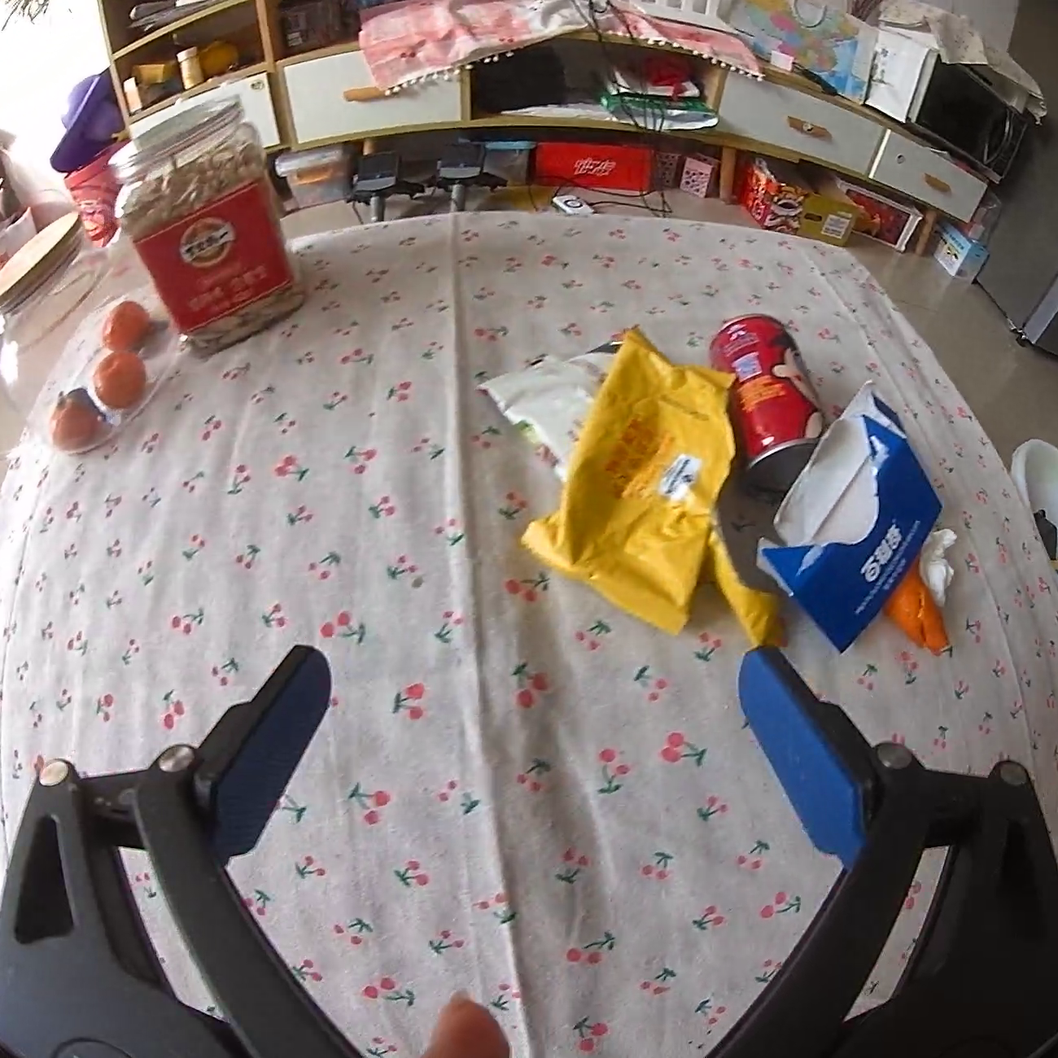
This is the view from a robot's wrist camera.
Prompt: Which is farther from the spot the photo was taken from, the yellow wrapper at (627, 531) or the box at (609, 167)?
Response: Farther: the box

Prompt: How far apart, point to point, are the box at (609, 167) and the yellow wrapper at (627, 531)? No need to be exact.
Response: roughly 113 centimeters

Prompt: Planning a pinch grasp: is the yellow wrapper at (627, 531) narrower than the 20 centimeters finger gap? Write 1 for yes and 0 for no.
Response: 1

